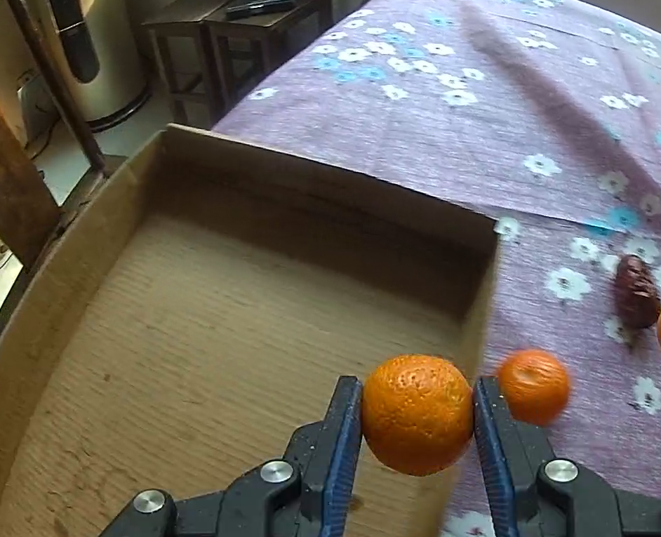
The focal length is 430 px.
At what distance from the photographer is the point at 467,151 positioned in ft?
0.924

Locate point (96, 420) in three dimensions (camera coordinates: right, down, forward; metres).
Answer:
(-0.118, 0.071, 0.180)

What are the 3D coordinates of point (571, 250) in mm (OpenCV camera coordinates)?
(143, -11, 229)

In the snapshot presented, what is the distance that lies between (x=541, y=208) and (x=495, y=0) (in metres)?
0.382

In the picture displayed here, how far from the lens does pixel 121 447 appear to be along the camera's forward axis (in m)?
0.173

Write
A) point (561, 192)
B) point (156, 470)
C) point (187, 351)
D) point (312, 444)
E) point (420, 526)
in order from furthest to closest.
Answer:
point (561, 192) > point (187, 351) > point (156, 470) > point (420, 526) > point (312, 444)

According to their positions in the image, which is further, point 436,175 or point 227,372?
point 436,175

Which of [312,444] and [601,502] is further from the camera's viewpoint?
[312,444]

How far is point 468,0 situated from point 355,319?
16.79 inches

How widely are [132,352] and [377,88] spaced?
0.261 metres

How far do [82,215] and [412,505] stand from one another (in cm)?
21.3

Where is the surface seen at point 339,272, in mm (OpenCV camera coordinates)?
(5, 2, 224)

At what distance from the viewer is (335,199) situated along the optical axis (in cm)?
22.9

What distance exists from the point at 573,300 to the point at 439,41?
30.0cm

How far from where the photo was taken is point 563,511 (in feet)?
0.204

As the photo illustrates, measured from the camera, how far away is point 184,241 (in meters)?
0.236

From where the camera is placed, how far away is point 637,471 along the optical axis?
0.502 feet

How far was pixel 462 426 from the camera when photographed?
0.105 metres

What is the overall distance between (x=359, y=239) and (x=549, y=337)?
114 millimetres

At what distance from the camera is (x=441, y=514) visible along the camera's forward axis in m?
0.130

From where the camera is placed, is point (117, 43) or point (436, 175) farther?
point (117, 43)

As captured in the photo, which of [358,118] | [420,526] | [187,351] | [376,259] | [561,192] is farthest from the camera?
[358,118]

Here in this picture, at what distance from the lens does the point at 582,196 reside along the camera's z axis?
10.02 inches
